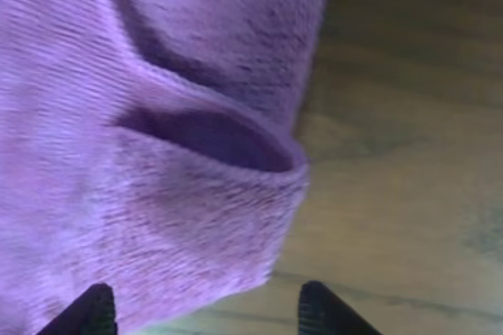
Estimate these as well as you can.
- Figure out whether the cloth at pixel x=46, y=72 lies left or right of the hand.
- Left!
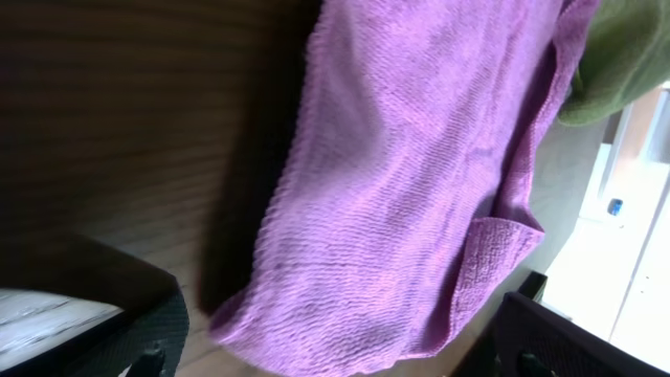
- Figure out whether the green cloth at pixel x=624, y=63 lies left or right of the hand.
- Right!
